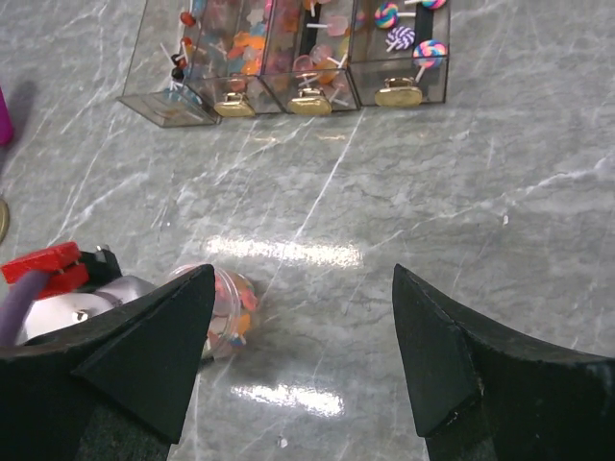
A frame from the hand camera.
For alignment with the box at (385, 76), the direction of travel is right.
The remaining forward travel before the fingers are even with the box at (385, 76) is 220 millimetres.
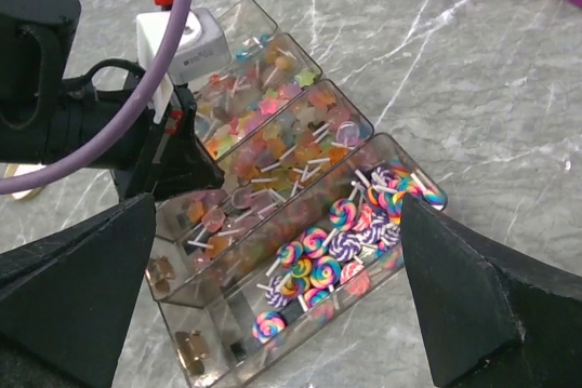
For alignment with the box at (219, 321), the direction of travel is left.
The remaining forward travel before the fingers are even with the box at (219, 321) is 45 millimetres.
